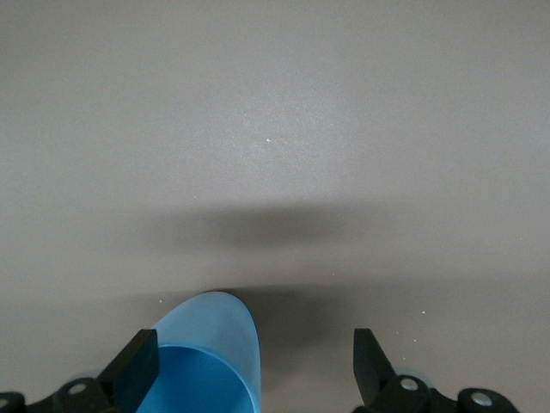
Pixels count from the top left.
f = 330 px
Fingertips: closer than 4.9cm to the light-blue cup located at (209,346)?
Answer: yes
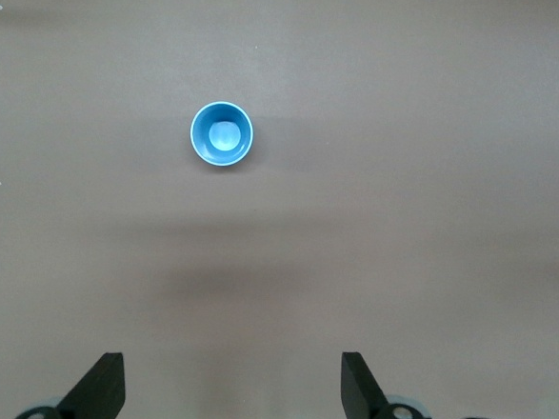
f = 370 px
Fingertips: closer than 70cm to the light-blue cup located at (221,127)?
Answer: yes
